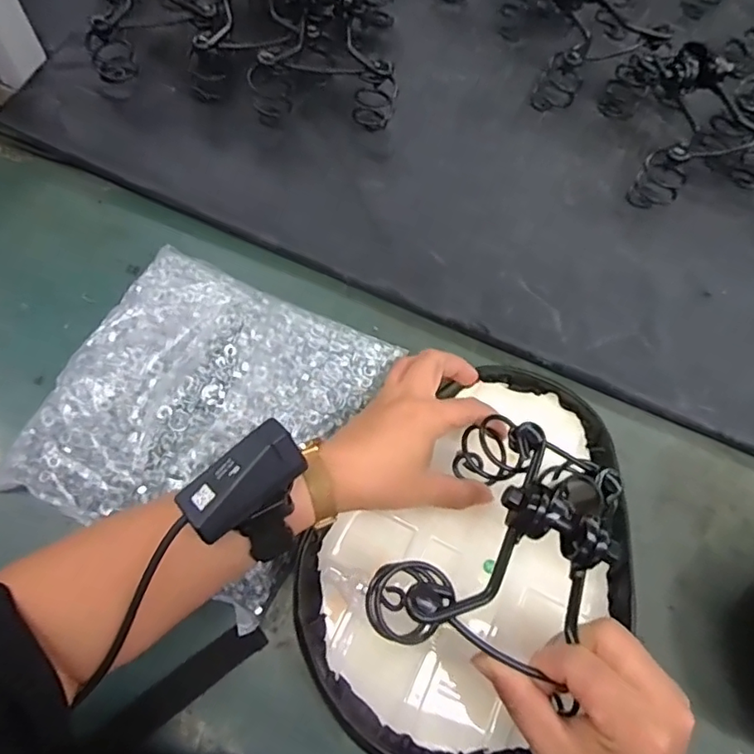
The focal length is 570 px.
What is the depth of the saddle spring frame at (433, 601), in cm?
34.6
